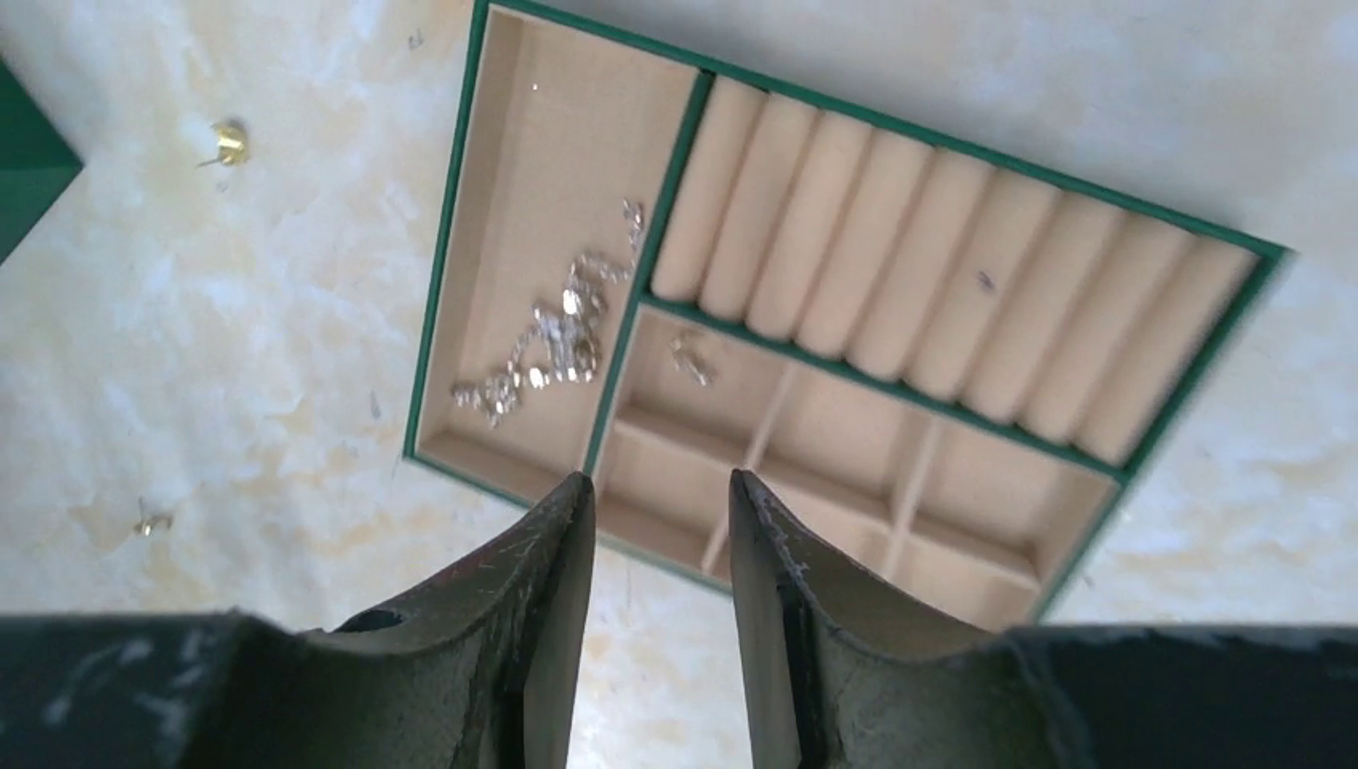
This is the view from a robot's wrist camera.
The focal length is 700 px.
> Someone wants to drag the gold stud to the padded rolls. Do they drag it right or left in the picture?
right
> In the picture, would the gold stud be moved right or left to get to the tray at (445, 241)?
right
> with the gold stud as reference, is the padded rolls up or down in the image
down
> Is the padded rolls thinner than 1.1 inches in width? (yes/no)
yes
